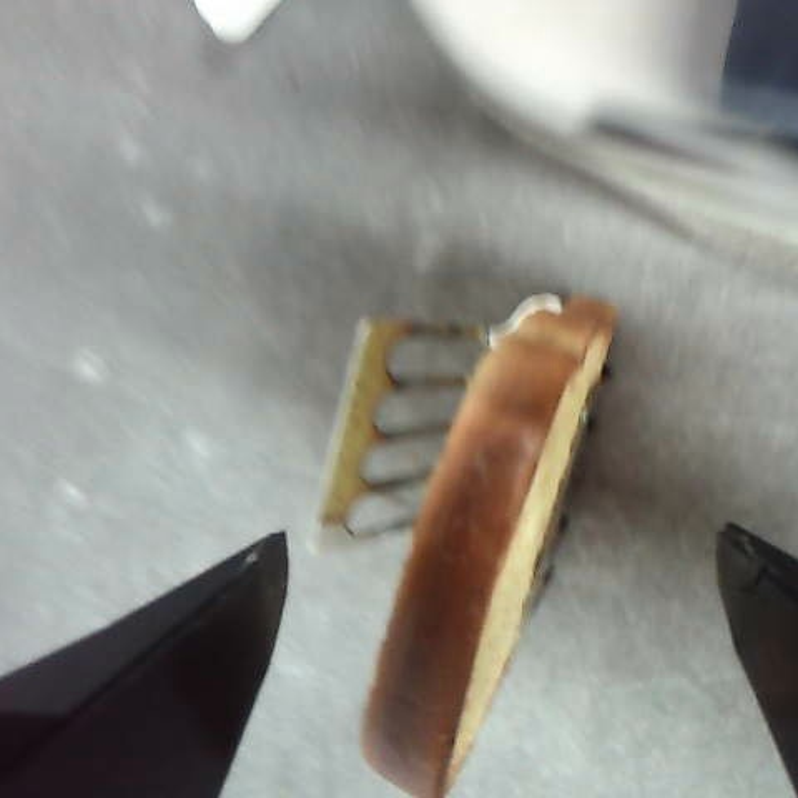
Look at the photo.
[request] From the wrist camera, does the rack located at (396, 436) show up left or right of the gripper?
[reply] Left.
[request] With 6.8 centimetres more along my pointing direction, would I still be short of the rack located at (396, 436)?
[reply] Yes.
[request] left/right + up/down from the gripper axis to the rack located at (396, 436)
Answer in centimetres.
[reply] Left by 4.2 centimetres, then down by 4.3 centimetres.
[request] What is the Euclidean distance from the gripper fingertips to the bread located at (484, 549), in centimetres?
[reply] 0.5 centimetres.
